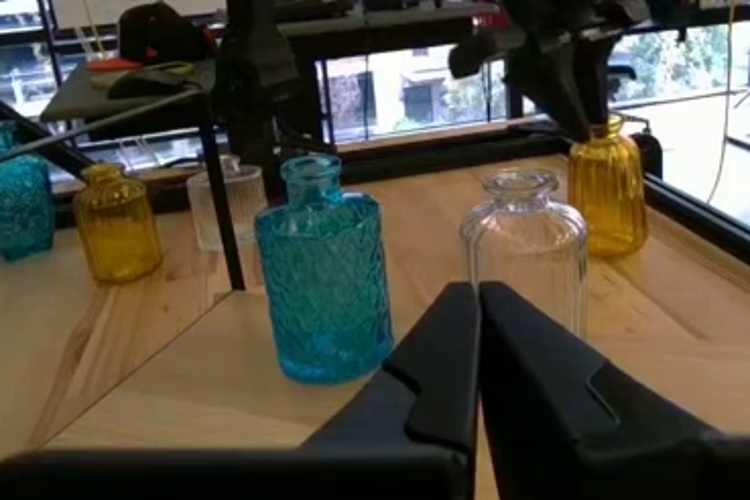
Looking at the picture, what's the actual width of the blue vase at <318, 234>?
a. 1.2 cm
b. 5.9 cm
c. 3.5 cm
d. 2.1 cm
b
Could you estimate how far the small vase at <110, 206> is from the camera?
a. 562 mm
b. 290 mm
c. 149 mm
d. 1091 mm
a
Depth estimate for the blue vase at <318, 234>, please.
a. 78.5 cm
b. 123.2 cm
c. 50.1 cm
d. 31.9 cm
d
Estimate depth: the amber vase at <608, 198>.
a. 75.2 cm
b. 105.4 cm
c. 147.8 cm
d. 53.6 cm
d
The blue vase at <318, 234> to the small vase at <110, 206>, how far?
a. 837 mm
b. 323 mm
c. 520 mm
b
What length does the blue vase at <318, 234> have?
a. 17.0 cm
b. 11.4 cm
b
